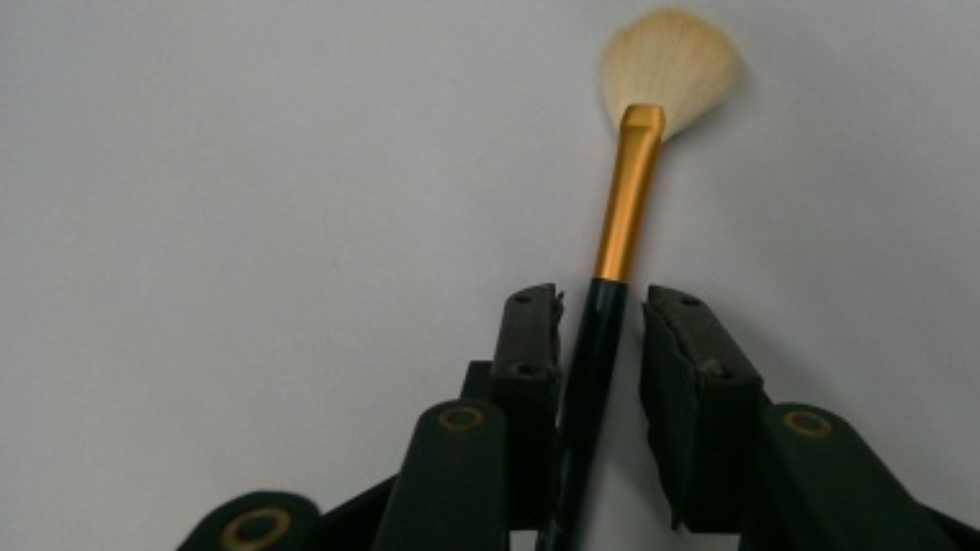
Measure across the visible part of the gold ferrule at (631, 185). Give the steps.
Physical size ≈ 3.4 cm
Edges: (615, 278), (646, 106)
Size in the image = √((646 − 615)² + (278 − 106)²) = 175 px
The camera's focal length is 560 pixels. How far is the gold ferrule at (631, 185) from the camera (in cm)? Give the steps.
Distance from the camera = focal length × physical size ÷ size in the image = 560 × 3.4 ÷ 175 = 10.9 cm
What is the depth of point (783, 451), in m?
0.06
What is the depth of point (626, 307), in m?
0.11
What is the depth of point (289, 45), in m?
0.13
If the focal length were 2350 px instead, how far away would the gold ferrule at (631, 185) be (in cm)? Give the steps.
Distance from the camera = focal length × physical size ÷ size in the image = 2350 × 3.4 ÷ 175 = 45.7 cm
